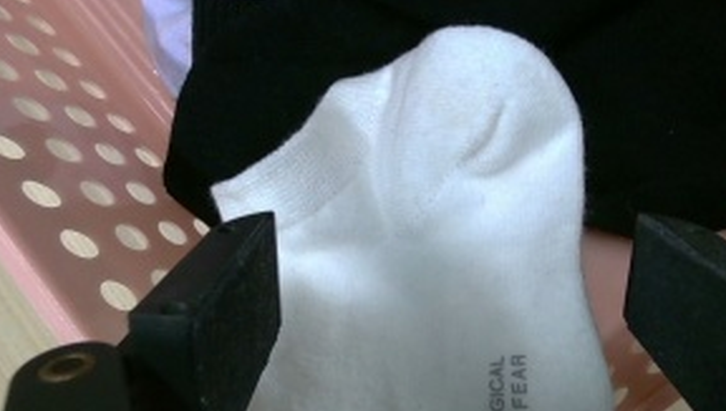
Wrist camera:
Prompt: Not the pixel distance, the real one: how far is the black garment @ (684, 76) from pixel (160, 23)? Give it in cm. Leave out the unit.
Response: 16

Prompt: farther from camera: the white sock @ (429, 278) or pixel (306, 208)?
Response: pixel (306, 208)

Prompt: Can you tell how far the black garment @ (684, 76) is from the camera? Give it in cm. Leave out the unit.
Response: 14

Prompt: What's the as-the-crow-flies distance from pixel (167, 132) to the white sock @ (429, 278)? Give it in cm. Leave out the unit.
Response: 13

